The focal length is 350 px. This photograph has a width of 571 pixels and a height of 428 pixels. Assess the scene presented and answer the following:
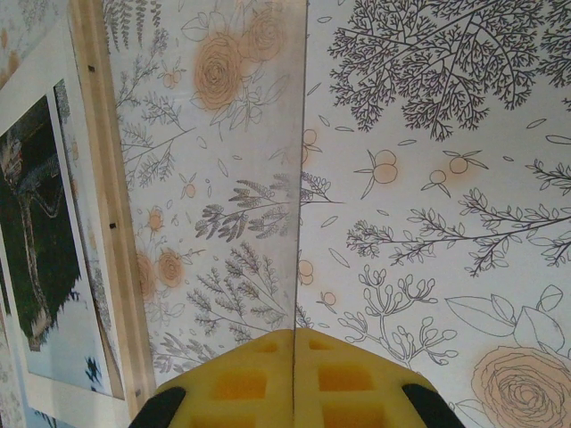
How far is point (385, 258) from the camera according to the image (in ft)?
0.526

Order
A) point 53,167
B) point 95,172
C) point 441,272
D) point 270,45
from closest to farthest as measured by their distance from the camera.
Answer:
1. point 441,272
2. point 270,45
3. point 95,172
4. point 53,167

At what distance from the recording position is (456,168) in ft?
0.456

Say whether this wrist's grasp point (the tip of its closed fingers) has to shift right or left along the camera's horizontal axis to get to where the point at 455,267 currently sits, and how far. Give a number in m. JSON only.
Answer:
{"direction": "right", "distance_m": 0.068}

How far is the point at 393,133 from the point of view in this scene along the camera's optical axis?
15.2cm

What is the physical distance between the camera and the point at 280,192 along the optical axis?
19.0 centimetres

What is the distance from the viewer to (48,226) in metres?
0.373

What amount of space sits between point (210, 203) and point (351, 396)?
0.588 feet

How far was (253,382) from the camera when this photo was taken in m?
0.072

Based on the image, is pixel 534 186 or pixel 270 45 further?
pixel 270 45

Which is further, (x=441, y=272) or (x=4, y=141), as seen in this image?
(x=4, y=141)

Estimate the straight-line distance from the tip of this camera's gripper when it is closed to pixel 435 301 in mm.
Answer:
84

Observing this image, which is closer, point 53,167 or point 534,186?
point 534,186

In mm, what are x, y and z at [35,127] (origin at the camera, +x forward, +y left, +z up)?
(368, 270, 93)

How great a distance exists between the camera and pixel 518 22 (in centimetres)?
12.2

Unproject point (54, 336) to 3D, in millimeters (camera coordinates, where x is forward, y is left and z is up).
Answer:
(396, 268, -141)

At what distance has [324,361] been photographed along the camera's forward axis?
72 mm

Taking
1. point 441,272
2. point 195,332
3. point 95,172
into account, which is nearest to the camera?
point 441,272

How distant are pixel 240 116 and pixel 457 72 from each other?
11.5 cm

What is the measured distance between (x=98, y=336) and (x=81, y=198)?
0.438 feet

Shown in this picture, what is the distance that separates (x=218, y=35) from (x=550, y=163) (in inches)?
7.12

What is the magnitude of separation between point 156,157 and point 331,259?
0.153m

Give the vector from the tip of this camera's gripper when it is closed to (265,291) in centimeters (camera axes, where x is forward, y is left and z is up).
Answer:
(11.1, 1.4, -1.0)

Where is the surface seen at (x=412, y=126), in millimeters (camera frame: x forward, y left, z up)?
(147, -53, 37)

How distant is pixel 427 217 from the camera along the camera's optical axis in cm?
14.7

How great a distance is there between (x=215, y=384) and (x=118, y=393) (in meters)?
0.324

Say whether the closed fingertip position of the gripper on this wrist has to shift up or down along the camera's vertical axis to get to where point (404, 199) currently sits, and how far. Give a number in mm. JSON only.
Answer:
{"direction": "up", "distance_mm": 42}
